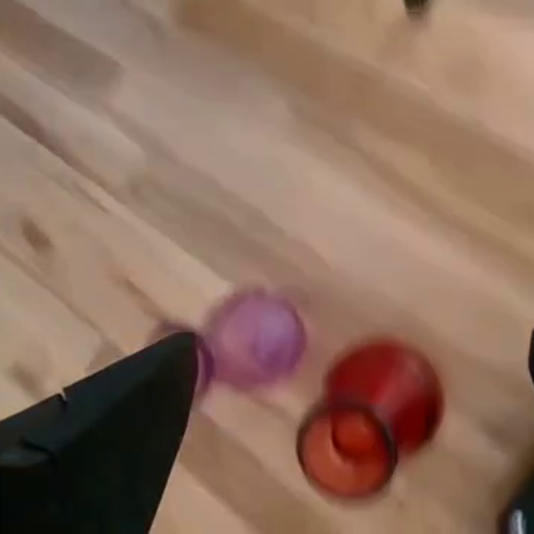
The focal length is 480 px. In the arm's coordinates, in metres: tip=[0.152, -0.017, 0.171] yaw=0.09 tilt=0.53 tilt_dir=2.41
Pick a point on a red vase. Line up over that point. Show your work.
Red vase: pixel (371, 423)
Spot straight below the gripper: (456, 305)
Offset right in the image ≈ -0.029 m
Offset up in the image ≈ -0.050 m
Image right, in the arm's axes = (cos(yaw), sin(yaw)) = (cos(0.09), sin(0.09)) = (0.996, 0.090)
Image up, in the arm's axes = (-sin(yaw), cos(yaw)) = (-0.090, 0.996)
Move = offset right × image right + offset up × image up = -0.029 × (0.996, 0.090) + (-0.050) × (-0.090, 0.996) = (-0.024, -0.052) m
Target = tip + move = (0.152, -0.017) + (-0.024, -0.052) = (0.128, -0.069) m
Length of the move = √((-0.024)² + (-0.052)²) = 0.057 m
Lined up before the move (within 0.02 m)? 0.057 ≥ 0.02, so no
